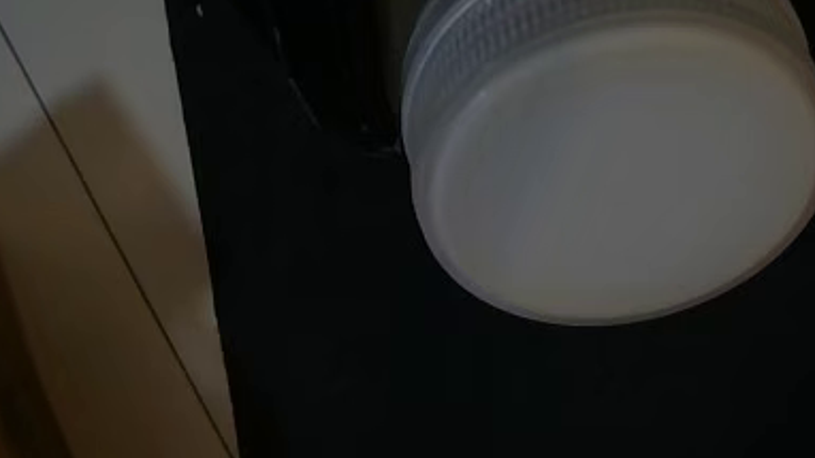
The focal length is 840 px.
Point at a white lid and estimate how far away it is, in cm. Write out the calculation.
Position in the image: (617, 126)
Endpoints: (413, 179), (805, 49)
Apparent size = √((805 − 413)² + (179 − 49)²) = 413 px
Real size ≈ 3.2 cm
Depth = focal length × real size ÷ apparent size = 840 × 3.2 ÷ 413 = 6.5 cm
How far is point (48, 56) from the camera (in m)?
0.77
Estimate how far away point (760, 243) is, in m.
0.07
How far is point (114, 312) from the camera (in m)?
0.77
